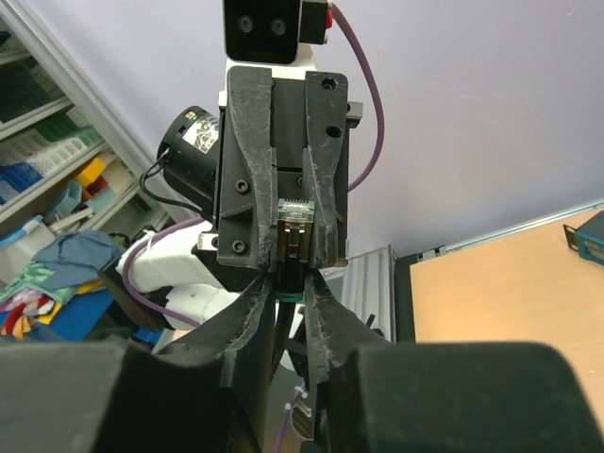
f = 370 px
Which one is less deep in the scene, the spot at column 555, row 20 or the spot at column 165, row 148?
(A) the spot at column 555, row 20
(B) the spot at column 165, row 148
(B) the spot at column 165, row 148
Depth order question: does the spot at column 42, row 168 come after the spot at column 394, row 138 going away from the camera?
(A) Yes
(B) No
(A) Yes
What's the difference between how far the spot at column 484, row 192 is and how far the spot at column 450, row 75 is from the camera?
(A) 5.4 cm
(B) 9.0 cm
(B) 9.0 cm
If I'm looking through this camera, how far away is the spot at column 194, row 147?
(A) 8.2 cm
(B) 25.8 cm
(C) 14.6 cm
(B) 25.8 cm
